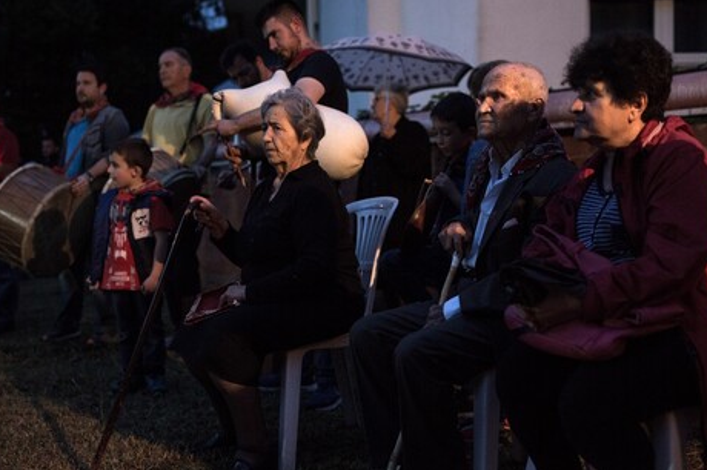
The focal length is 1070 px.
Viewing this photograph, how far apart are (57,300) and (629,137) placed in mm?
9104

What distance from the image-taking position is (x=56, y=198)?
23.0 feet

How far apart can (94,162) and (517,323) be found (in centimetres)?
481

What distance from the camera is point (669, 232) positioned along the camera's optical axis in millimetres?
2932

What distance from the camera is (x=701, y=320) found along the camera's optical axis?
2896 mm

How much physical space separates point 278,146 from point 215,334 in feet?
2.69

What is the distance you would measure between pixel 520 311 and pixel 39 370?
4.48 metres

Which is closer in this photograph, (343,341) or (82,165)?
(343,341)

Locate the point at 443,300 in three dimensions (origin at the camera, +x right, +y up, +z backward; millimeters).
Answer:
(331, -241, -3957)

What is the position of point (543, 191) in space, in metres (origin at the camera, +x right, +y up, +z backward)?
(0.65, 0.15, -3.68)

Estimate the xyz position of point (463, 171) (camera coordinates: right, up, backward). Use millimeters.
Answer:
(512, 298, -5017)

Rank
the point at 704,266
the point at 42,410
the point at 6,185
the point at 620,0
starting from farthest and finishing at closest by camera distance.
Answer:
the point at 620,0, the point at 6,185, the point at 42,410, the point at 704,266

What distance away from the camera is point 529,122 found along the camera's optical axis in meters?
3.86

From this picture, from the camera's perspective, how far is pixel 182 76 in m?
6.79

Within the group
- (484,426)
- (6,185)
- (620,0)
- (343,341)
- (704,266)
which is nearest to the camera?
(704,266)

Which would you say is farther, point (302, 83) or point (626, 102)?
point (302, 83)

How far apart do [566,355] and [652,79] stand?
2.86 feet

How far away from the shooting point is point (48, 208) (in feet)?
22.9

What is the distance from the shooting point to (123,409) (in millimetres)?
5644

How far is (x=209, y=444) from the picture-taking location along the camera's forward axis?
4.79m

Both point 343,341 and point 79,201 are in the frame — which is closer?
point 343,341

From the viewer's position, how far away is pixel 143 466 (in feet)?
14.7

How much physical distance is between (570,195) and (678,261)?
1.94 feet
